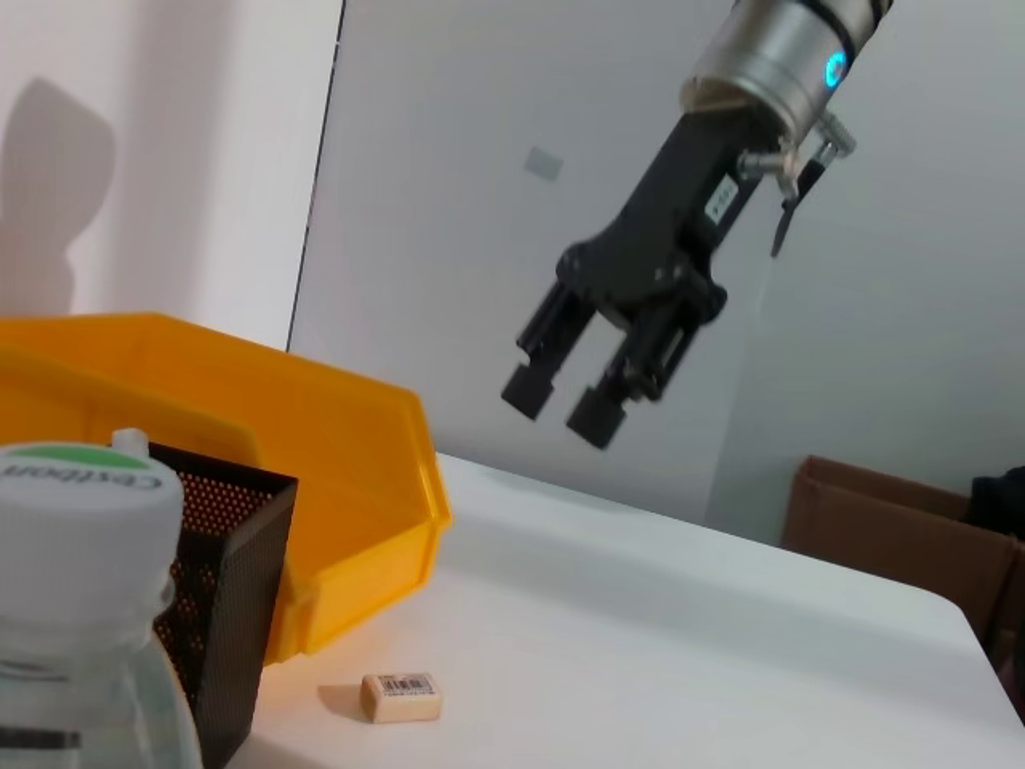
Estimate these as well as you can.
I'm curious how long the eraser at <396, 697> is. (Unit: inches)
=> 1.3 in
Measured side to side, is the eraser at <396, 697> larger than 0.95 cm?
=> Yes
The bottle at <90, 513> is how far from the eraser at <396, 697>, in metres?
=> 0.308 m
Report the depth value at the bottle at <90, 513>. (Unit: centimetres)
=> 13.7 cm
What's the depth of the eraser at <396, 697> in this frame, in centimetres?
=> 42.2 cm
